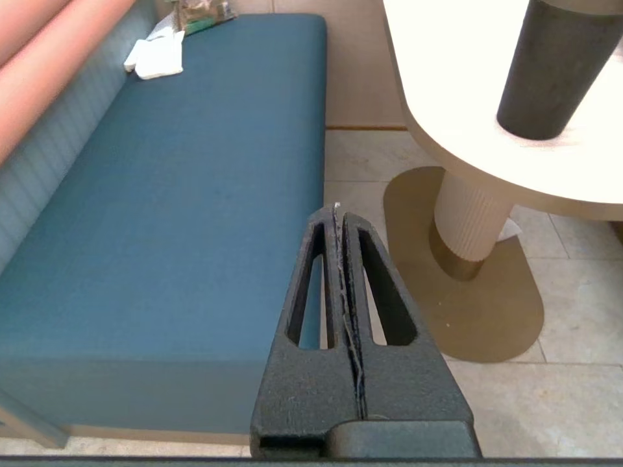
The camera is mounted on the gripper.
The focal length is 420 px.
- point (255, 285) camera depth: 647 millimetres
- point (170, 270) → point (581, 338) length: 1100 millimetres
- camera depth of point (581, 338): 1168 millimetres
